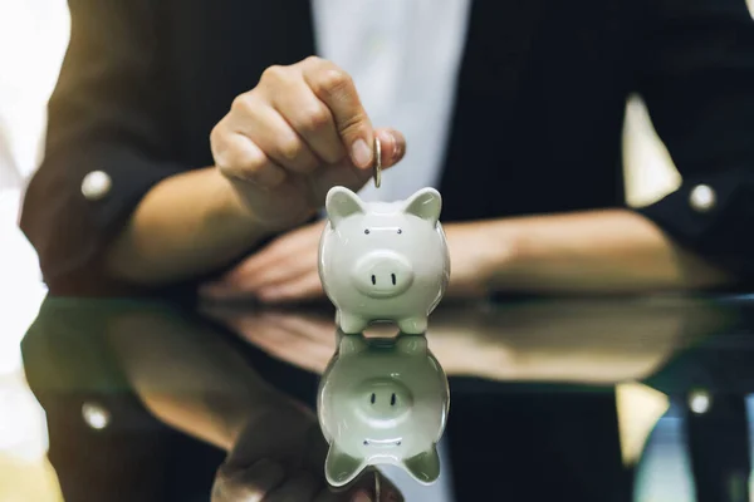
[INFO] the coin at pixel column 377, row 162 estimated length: 0.024 m
